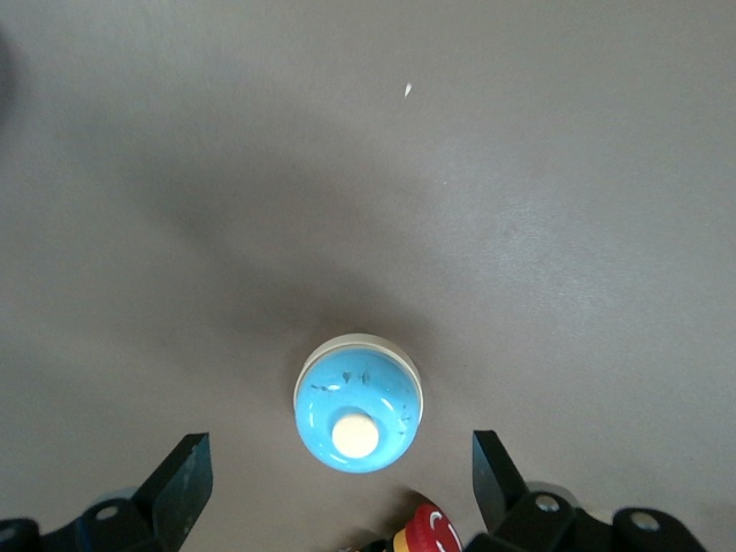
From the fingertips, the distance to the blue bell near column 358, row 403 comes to 2.9 cm.
